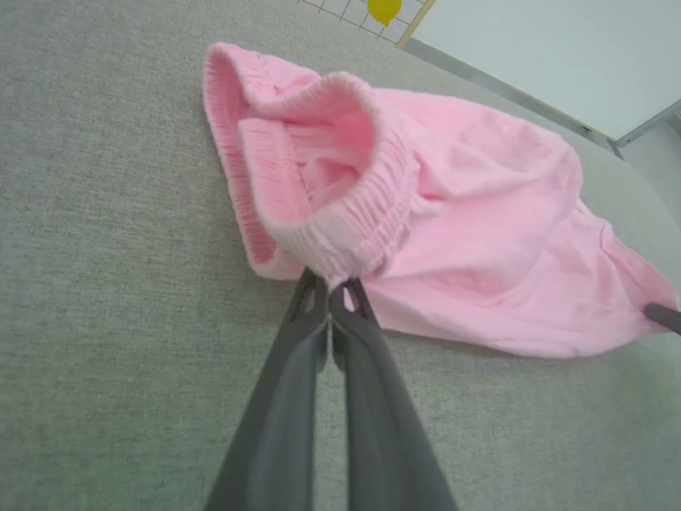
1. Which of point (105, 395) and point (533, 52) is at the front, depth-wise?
point (105, 395)
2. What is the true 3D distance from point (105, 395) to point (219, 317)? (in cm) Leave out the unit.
4.3
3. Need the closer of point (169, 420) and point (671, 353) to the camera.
point (169, 420)
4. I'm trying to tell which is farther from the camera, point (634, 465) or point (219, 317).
point (634, 465)
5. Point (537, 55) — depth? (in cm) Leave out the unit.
105.8
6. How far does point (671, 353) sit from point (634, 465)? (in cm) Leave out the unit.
14.1
